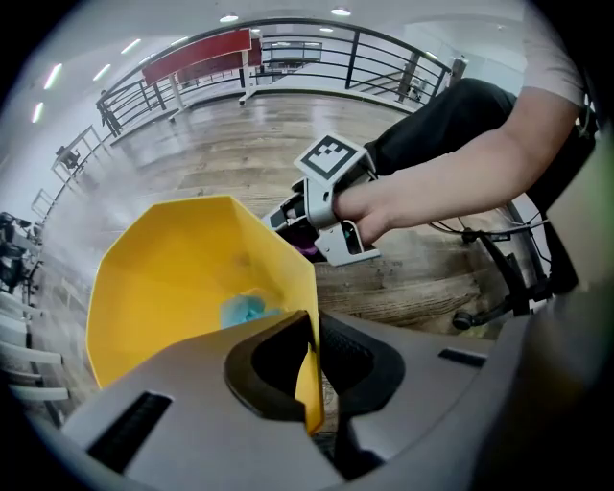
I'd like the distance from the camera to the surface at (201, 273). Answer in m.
Roughly 0.169 m from the viewpoint.
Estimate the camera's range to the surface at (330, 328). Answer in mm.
Approximately 79 mm.
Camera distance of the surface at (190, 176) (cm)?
54.1 cm.
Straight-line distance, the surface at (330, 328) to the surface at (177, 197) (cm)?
About 73.6 cm, straight-line.
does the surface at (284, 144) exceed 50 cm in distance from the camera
Yes
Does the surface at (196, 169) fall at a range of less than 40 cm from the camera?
No
